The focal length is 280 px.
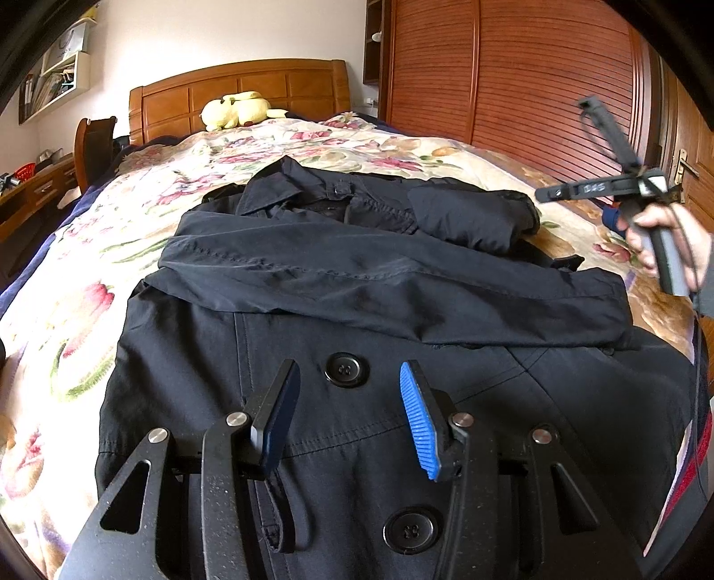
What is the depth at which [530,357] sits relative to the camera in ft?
0.52

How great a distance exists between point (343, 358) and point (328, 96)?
181.7cm

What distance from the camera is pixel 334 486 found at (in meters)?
0.10

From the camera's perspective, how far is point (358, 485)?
0.10m

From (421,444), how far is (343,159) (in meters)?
0.65

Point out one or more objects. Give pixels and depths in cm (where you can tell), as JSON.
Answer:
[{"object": "black coat", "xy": [357, 312], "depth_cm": 19.1}, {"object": "button", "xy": [344, 369], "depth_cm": 15.8}, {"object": "wooden headboard", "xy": [241, 89], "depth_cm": 117.3}, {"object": "floral bedspread", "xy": [67, 303]}]

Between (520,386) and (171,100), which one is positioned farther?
(171,100)

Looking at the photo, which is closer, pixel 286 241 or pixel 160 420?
pixel 160 420

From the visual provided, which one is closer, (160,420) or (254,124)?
(160,420)

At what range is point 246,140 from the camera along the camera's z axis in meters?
0.99

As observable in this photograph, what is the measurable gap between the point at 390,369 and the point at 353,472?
0.221 ft

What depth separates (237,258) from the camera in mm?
235

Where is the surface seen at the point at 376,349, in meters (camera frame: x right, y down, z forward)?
(0.017, 0.031, 0.173)

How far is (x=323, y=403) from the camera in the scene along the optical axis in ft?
0.46

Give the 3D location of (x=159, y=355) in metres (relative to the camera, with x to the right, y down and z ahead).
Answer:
(-0.124, 0.036, 0.147)

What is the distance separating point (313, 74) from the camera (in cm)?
129.0

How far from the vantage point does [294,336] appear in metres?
0.18

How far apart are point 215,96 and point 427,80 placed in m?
1.16
